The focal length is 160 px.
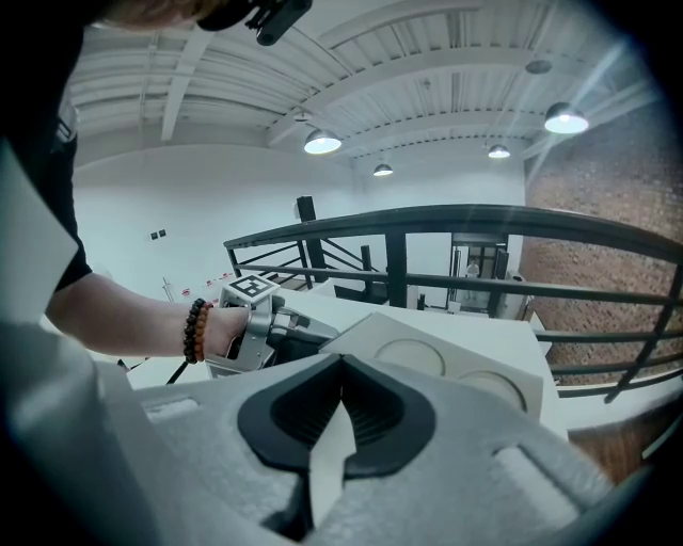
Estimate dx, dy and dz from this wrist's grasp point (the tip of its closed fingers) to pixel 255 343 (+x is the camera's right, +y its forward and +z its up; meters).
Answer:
(-0.096, 0.063, -0.027)

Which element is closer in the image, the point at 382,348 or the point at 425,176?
the point at 382,348

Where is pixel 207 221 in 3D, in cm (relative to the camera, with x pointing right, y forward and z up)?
(-212.1, 203.2, 86.5)

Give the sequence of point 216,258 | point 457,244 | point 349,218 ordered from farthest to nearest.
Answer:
1. point 457,244
2. point 216,258
3. point 349,218

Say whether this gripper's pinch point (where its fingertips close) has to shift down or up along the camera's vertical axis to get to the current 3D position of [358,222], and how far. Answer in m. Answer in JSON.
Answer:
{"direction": "up", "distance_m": 0.232}

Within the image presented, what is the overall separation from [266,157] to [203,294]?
280.8cm

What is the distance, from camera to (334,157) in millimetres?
4354

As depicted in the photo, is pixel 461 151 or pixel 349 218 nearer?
pixel 349 218

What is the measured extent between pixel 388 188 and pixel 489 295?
5.78 metres

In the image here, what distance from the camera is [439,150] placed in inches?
157.27

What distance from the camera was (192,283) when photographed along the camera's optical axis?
6.315ft

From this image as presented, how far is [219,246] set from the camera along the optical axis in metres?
2.24

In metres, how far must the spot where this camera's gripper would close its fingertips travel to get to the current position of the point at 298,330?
0.12

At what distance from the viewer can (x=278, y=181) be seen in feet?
9.78

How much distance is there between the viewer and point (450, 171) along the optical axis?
4.11 metres

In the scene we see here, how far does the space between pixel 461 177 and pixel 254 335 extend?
6384 mm

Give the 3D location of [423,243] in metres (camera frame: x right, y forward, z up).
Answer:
(2.977, 5.563, 1.207)

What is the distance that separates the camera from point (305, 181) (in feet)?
11.85

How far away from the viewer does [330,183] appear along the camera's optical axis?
4.38 m

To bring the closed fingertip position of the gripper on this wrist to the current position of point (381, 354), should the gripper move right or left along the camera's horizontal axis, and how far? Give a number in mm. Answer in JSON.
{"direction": "right", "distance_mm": 55}

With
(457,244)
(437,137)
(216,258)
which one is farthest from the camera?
(457,244)

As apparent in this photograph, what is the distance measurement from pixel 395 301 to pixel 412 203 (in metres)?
5.79

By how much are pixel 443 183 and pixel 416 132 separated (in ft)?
7.29

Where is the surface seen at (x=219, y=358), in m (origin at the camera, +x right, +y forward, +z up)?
(-0.130, 0.135, -0.087)

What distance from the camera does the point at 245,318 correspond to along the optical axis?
0.606 ft

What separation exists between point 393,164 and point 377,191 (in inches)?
44.50
